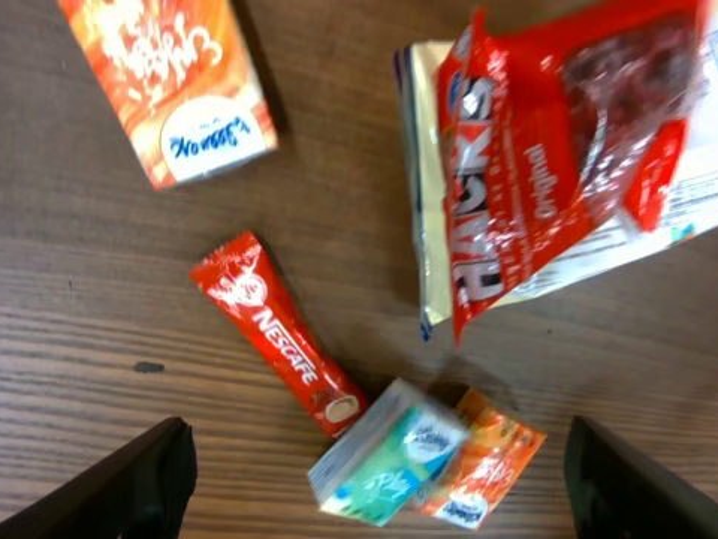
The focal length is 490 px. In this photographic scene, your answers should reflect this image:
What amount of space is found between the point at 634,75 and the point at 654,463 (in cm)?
14.6

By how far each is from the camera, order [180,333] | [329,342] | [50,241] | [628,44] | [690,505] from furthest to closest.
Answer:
1. [329,342]
2. [180,333]
3. [50,241]
4. [628,44]
5. [690,505]

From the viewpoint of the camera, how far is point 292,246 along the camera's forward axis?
23.2 cm

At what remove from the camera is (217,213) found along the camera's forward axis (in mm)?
219

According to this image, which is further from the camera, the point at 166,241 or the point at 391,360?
the point at 391,360

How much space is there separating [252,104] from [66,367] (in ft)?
0.482

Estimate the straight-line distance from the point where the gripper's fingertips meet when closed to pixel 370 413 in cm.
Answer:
16.7

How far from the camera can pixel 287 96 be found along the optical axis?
211 millimetres

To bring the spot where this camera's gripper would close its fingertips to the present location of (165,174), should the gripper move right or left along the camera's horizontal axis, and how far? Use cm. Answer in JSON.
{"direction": "left", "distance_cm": 7.6}

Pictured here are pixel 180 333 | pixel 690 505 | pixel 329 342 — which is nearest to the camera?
pixel 690 505

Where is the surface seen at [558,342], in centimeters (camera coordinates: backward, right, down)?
(-29.0, 12.2, 4.4)

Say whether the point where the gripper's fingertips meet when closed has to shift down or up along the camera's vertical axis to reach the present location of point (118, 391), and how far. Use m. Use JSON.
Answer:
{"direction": "down", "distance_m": 0.024}

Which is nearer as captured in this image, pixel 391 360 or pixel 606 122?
pixel 606 122

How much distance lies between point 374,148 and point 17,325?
175mm

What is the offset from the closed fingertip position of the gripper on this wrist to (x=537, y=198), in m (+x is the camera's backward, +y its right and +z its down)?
(-0.078, 0.061, -0.060)

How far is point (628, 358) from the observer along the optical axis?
0.309 metres

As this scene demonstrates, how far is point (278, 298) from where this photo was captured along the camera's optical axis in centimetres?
22.3

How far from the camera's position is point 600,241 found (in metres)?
0.225

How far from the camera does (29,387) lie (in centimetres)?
22.3

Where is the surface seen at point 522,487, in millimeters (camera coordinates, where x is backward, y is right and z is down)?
(-322, 111, 147)

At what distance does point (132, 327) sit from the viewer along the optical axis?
22.6cm

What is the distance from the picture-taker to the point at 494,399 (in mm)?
292

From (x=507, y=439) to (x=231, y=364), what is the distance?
154 millimetres

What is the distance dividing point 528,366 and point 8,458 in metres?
0.275

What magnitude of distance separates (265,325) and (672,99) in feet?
0.616

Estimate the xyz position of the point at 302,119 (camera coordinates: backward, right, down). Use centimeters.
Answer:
(-21.5, -2.5, -6.6)

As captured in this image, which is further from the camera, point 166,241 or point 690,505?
point 166,241
